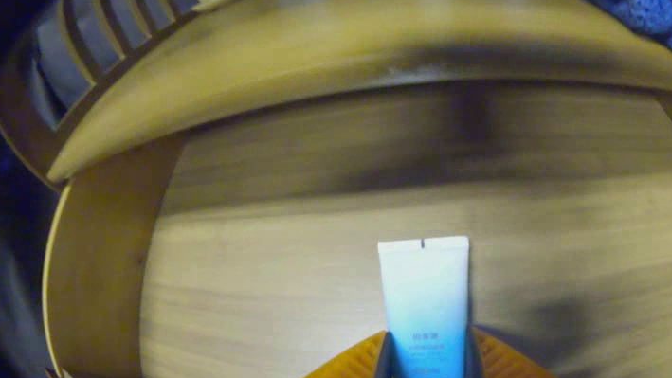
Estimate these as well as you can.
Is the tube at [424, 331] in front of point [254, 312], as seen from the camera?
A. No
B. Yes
B.
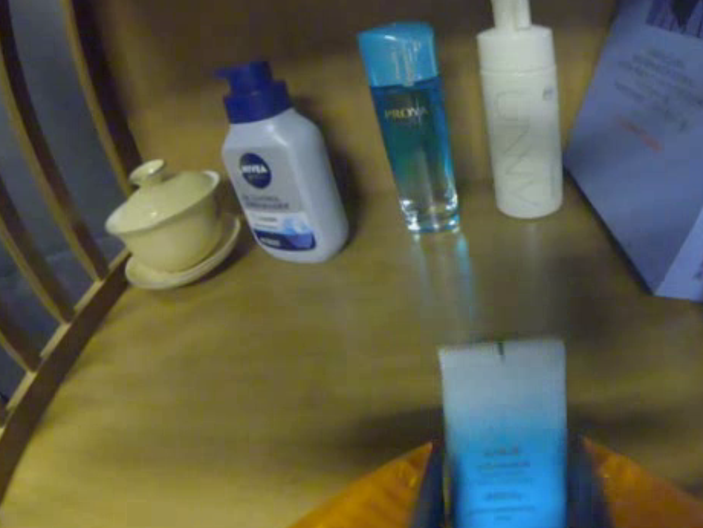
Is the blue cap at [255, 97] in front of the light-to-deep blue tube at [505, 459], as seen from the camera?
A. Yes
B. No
B.
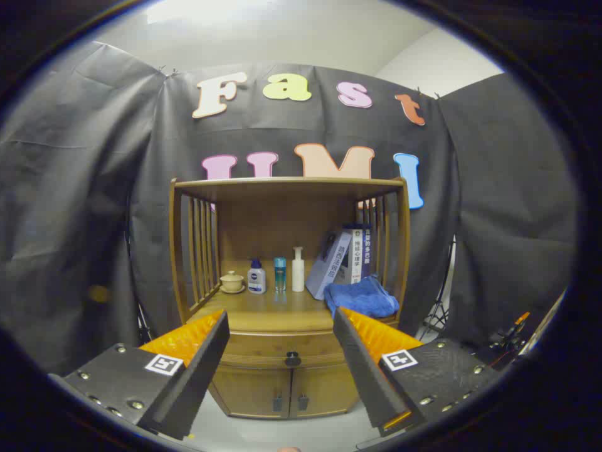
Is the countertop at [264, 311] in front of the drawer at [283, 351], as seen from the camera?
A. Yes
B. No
B.
